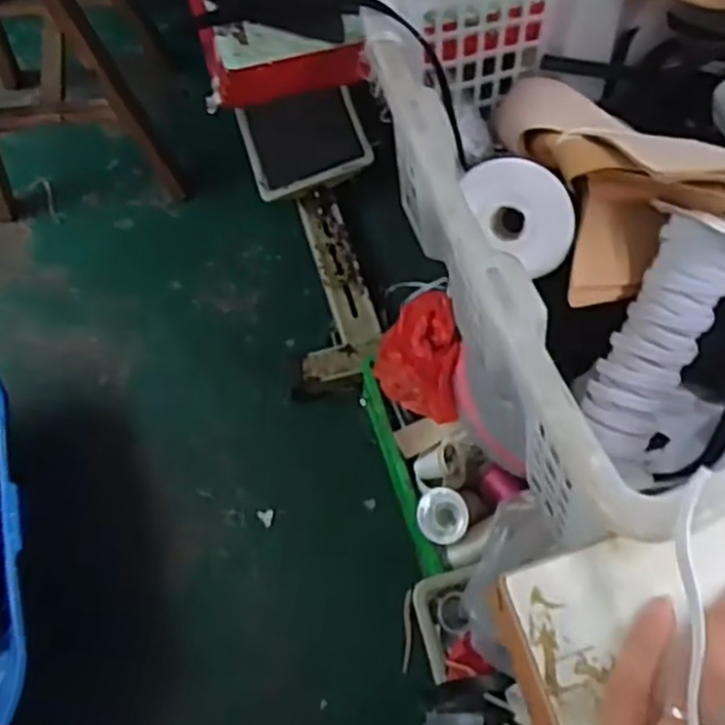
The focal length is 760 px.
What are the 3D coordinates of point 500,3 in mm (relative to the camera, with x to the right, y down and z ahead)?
(86, -224, 456)

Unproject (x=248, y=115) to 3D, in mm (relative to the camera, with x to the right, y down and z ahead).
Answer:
(-184, -397, 1192)

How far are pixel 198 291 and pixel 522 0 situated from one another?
2.688 feet

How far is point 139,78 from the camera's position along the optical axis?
3.840 ft

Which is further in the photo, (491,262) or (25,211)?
(25,211)

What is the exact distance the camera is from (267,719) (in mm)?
1000

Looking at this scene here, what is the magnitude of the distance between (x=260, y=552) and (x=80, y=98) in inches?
28.10

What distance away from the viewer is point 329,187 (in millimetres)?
1177

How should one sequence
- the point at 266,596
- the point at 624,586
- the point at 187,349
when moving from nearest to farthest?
the point at 624,586 < the point at 266,596 < the point at 187,349

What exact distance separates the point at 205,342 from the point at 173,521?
26.5 centimetres

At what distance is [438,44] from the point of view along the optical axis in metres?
0.46

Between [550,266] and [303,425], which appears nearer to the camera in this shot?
[550,266]

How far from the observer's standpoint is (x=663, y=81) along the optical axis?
50.9cm

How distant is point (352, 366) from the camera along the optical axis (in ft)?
3.63

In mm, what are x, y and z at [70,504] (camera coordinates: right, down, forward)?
(-410, 198, 1091)

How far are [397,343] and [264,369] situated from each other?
0.901 ft

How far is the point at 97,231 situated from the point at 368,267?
0.44 metres

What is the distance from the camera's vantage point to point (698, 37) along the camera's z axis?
1.579ft

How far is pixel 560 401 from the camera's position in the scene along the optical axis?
294mm

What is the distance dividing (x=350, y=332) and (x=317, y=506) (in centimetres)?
25.7

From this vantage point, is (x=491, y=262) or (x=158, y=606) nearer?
(x=491, y=262)

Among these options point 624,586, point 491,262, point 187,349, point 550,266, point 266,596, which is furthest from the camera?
point 187,349

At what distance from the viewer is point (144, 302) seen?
118.7cm
